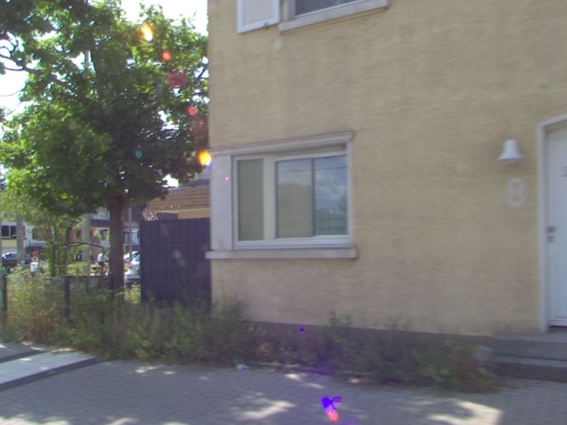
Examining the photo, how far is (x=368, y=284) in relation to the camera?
6.68m

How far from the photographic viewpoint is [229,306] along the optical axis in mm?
7494

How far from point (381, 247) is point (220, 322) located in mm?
2169

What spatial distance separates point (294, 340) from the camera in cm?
679

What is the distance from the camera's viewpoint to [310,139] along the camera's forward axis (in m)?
7.04

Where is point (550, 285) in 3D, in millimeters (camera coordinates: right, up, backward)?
(2958, -783, -6058)

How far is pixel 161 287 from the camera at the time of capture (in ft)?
28.1

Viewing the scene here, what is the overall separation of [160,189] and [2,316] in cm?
356

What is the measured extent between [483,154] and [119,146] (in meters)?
7.26

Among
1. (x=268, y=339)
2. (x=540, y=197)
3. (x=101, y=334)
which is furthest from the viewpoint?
(x=101, y=334)

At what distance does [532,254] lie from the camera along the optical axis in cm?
590

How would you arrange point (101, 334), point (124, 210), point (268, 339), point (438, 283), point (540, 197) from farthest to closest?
1. point (124, 210)
2. point (101, 334)
3. point (268, 339)
4. point (438, 283)
5. point (540, 197)

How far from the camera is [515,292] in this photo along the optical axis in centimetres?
593

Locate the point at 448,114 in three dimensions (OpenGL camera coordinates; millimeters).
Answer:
(1897, 1076, -6338)

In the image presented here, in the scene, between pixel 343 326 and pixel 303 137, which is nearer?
pixel 343 326

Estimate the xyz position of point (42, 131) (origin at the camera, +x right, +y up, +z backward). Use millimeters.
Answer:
(-4539, 1467, -9995)

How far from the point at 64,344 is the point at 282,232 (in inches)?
134

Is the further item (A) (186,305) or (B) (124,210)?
(B) (124,210)

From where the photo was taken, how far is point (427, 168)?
6436 mm

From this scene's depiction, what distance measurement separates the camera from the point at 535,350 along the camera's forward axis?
5.38m

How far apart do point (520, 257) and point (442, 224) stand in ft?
2.93

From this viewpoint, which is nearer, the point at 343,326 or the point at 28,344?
the point at 343,326

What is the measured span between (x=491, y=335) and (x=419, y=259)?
44.1 inches
